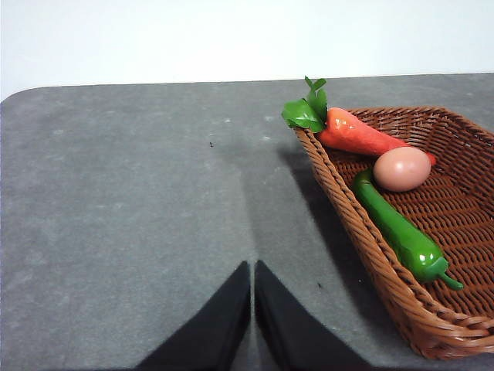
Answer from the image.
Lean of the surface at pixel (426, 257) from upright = 62°
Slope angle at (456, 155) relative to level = 68°
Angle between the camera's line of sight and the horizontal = 33°
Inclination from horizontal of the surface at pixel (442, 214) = 0°
